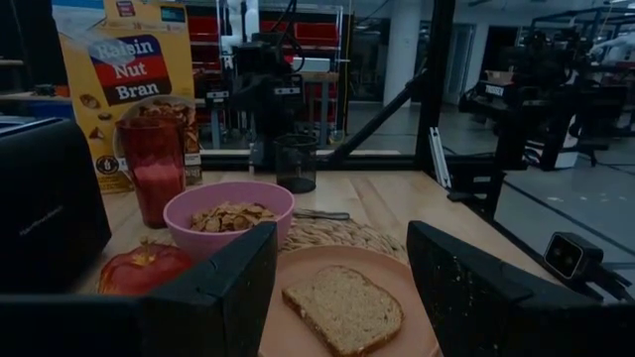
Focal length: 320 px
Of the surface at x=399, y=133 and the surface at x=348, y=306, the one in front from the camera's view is the surface at x=348, y=306.
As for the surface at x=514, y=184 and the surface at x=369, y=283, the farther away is the surface at x=514, y=184.
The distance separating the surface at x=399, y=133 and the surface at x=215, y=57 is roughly 2.87 m.
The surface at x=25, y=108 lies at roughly 2.58 m from the camera.
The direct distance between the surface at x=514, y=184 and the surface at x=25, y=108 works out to 4.44 m.
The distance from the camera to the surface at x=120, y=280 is 0.23 m.
